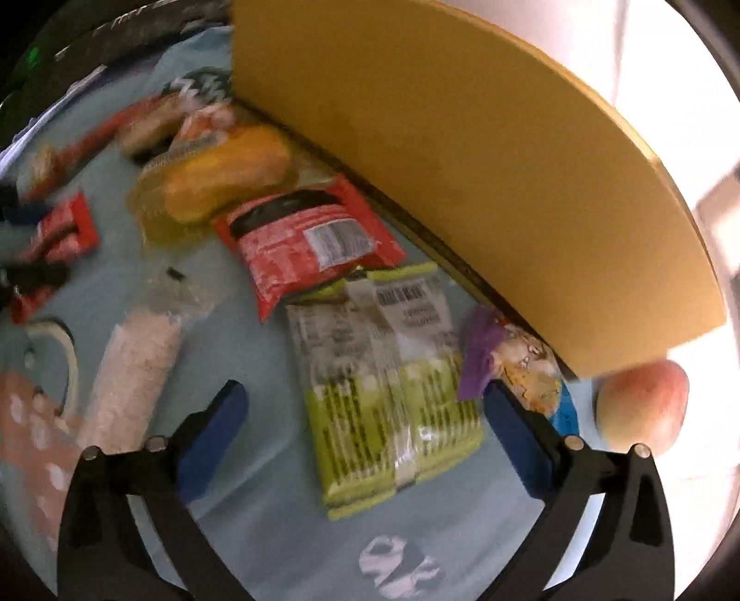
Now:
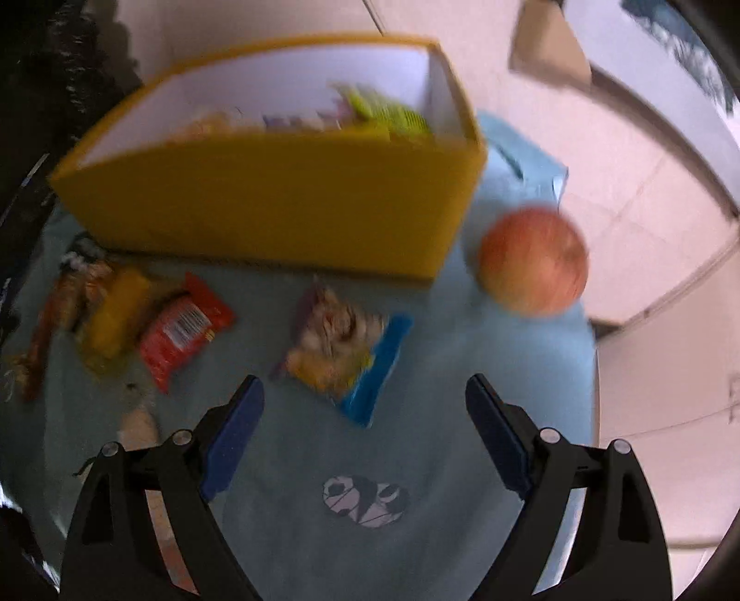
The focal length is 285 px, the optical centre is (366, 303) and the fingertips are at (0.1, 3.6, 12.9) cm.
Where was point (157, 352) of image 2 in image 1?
[281, 254]
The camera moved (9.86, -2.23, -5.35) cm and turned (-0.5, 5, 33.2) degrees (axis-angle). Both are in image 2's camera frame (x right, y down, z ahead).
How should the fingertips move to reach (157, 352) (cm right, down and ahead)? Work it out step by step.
Match in image 1: (281, 254)
Lens distortion: too large to triangulate
Depth: about 15.1 cm
Right of the camera: about -14.0 cm
Down from the camera: about 3.3 cm
Offset = (right, down, depth) - fingertips = (-14.0, 3.3, 15.1) - (0.1, 3.6, 12.9) = (-14.1, -0.3, 2.2) cm
Would the fingertips close on that exact spot? no
